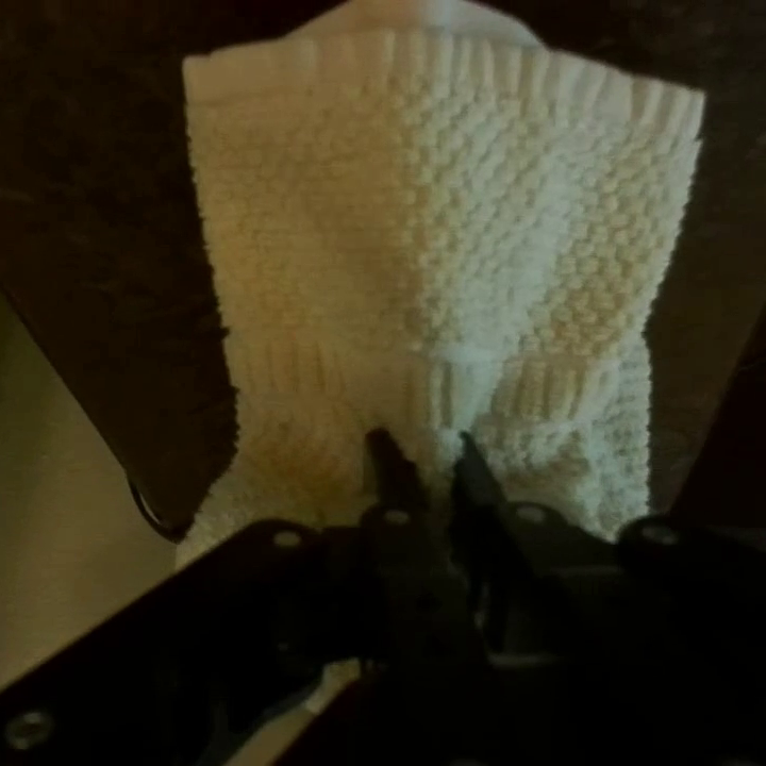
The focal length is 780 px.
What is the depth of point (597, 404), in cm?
16.9
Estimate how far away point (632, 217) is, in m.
0.155
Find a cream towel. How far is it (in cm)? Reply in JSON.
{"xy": [449, 213], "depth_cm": 14.8}
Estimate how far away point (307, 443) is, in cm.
17.4
